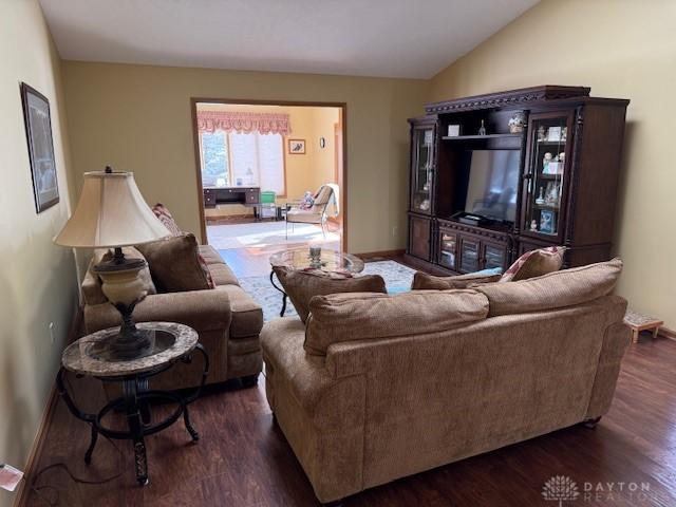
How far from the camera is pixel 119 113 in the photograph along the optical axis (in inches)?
195

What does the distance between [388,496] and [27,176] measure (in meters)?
2.49

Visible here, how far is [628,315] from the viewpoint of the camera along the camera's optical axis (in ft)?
12.2

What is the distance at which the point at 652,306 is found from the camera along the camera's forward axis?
375 cm

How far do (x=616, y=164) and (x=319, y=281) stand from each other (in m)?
3.08

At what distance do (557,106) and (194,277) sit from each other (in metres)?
3.12

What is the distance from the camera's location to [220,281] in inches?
137

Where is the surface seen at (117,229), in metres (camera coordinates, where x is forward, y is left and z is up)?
(1.88, 0.89, 0.10)

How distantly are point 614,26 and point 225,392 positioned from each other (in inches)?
161

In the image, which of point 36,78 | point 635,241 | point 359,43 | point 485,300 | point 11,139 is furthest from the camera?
point 359,43

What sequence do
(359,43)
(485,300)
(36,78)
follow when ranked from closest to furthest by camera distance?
(485,300) → (36,78) → (359,43)

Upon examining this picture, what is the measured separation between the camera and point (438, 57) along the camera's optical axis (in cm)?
548

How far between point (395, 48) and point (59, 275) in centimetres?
396

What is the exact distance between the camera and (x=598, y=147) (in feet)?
12.1

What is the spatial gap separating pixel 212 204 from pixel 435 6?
20.4 ft

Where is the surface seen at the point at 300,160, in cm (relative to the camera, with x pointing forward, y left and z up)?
(1034, 83, 207)

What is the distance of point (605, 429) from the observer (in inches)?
95.1

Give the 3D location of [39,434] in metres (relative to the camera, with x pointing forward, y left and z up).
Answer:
(2.28, 1.46, -0.88)

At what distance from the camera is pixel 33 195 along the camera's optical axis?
8.75ft

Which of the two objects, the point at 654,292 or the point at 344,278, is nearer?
the point at 344,278

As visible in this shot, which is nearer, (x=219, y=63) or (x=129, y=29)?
(x=129, y=29)

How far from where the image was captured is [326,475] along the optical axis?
1.77m

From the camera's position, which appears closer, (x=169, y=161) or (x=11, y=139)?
(x=11, y=139)
